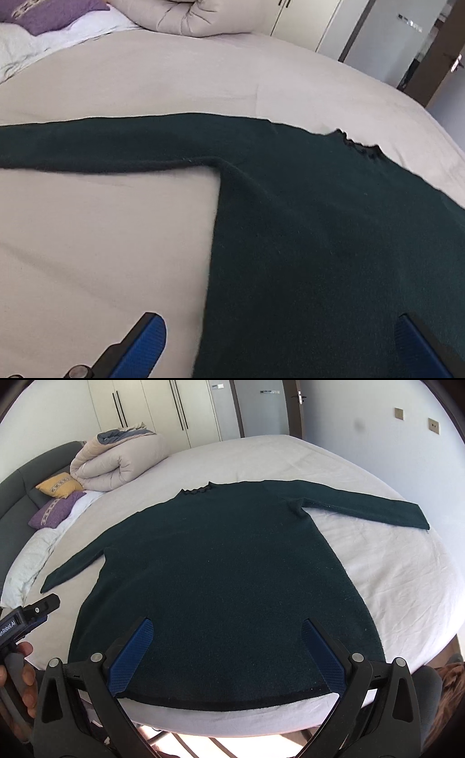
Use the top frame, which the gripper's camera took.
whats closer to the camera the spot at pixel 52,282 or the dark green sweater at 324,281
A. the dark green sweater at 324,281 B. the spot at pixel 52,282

B

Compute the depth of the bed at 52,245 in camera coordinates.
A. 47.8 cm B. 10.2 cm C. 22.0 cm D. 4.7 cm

C

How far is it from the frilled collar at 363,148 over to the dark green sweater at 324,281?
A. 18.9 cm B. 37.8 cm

B

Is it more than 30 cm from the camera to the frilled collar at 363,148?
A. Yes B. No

A

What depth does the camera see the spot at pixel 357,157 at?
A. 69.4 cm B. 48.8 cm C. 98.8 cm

B

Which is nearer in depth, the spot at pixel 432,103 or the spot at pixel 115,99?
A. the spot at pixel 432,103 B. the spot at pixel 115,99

B

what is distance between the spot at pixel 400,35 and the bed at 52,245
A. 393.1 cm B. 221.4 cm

A

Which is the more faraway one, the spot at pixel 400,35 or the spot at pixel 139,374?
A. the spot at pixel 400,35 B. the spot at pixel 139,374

A

